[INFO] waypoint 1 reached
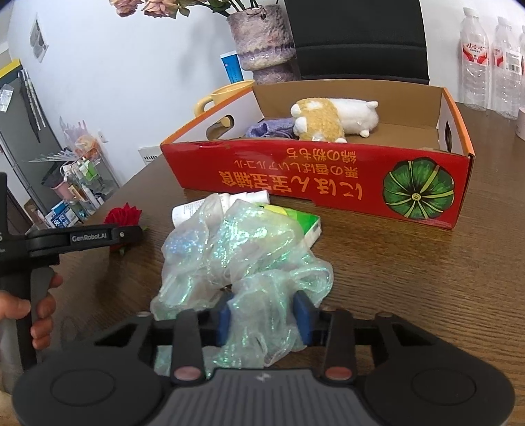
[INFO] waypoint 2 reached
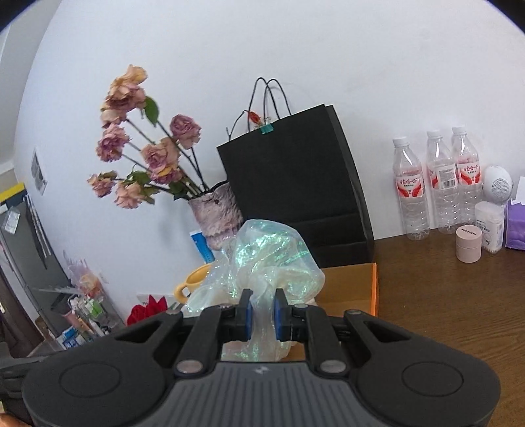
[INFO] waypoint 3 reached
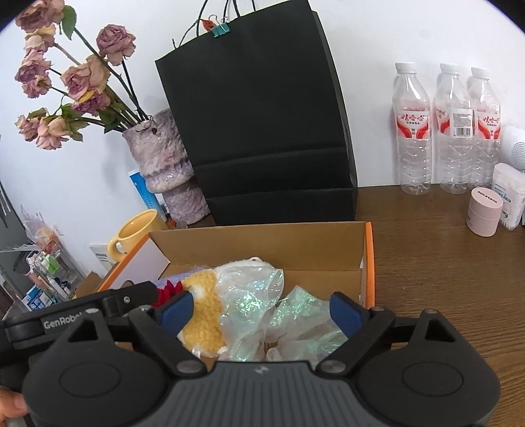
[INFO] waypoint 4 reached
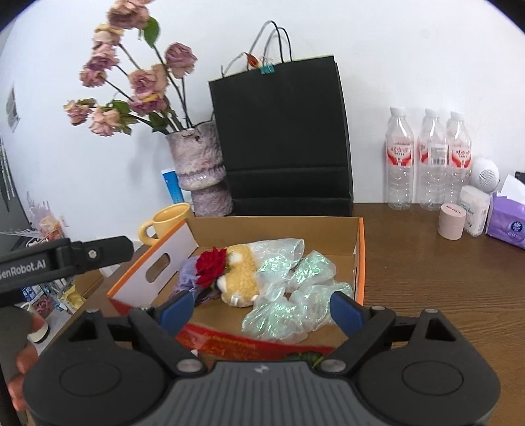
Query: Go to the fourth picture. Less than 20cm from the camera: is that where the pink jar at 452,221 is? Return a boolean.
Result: false
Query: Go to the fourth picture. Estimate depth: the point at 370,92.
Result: 41.5cm
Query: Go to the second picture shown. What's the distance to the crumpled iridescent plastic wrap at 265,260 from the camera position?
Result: 14.6cm
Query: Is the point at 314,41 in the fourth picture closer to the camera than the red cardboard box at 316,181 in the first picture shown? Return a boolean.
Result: false
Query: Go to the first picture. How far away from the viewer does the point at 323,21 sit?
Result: 36.8cm
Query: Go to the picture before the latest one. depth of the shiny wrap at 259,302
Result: 21.4cm
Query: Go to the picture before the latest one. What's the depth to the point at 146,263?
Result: 36.0cm
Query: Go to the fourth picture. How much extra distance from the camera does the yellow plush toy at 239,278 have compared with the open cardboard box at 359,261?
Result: 5.1cm
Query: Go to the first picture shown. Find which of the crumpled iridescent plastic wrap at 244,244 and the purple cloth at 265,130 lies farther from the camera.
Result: the purple cloth
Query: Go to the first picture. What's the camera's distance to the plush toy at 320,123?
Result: 27.7cm
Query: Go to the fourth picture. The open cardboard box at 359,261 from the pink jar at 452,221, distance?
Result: 25.0cm
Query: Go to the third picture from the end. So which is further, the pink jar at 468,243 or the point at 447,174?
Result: the point at 447,174
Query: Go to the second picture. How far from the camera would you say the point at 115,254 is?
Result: 116.3cm
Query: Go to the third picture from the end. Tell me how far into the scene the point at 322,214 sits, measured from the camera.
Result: 45.3cm
